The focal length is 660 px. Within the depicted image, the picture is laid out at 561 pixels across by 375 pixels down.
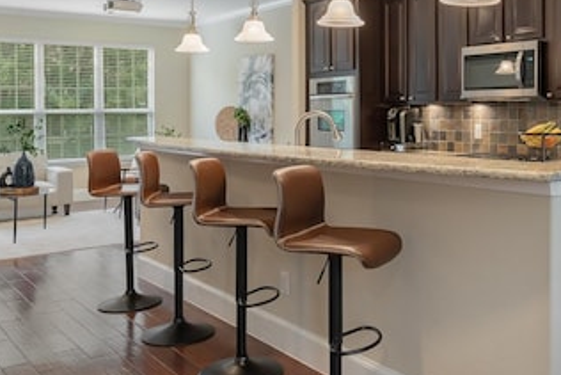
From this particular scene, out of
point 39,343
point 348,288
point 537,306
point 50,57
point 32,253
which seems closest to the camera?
point 537,306

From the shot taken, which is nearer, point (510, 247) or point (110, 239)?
point (510, 247)

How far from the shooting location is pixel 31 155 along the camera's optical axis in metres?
8.88

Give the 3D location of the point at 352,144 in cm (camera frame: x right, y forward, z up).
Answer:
(66, 604, 39)

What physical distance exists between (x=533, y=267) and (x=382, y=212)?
0.83 m

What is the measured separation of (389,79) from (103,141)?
17.9 ft

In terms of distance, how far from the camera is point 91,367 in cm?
364

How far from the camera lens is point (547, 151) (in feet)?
15.5

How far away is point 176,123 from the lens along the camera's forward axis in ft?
35.4

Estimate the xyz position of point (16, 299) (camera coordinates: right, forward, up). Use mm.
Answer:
(-1759, 5012, -738)

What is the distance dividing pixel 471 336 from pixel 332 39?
4.28m

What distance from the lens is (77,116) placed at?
1009 centimetres

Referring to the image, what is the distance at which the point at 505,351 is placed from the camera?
92.9 inches

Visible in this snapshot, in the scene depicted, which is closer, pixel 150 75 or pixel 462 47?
pixel 462 47

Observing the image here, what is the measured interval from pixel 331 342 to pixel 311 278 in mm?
818

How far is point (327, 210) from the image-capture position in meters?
3.31

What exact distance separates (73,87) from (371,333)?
802cm

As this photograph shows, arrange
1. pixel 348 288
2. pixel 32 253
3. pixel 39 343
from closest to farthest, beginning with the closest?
pixel 348 288
pixel 39 343
pixel 32 253

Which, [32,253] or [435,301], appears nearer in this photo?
[435,301]

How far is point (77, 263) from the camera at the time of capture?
19.8 ft

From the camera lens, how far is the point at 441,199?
8.42ft

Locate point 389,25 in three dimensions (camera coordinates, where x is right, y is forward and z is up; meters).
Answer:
(1.02, 6.04, 1.51)

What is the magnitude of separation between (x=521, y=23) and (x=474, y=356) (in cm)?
306
